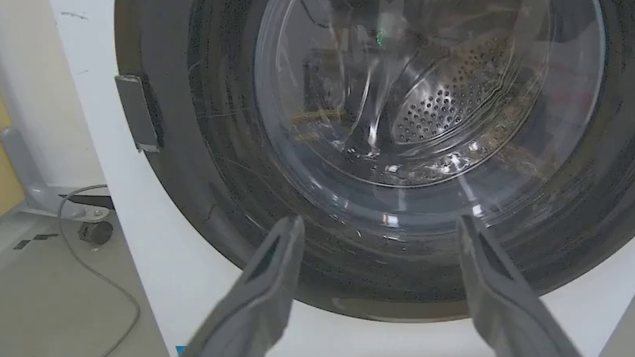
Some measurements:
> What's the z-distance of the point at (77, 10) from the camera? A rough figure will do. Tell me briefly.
Looks like 34 cm.
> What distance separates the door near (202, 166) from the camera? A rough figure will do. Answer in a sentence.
It's about 37 cm away.
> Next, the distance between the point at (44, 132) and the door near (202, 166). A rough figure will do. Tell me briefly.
83 cm
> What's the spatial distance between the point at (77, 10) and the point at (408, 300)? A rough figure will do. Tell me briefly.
Roughly 39 cm in a straight line.
